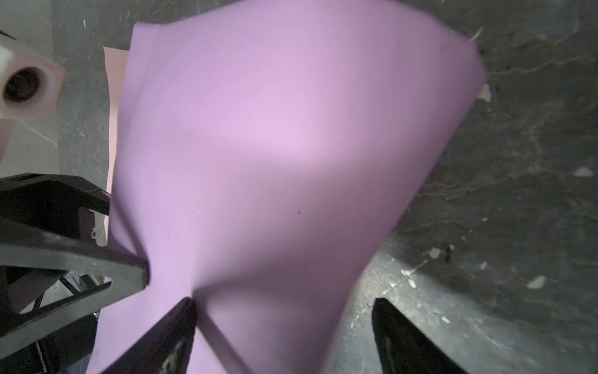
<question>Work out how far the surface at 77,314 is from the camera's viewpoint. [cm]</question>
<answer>10.8 cm</answer>
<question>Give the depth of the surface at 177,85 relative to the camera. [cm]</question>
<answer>8.5 cm</answer>
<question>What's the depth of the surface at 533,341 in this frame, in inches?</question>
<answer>3.6 in</answer>
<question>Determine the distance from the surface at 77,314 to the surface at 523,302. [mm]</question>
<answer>215 mm</answer>
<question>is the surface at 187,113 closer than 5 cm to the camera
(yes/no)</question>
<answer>no</answer>
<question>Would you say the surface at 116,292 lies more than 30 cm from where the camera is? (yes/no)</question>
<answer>no</answer>
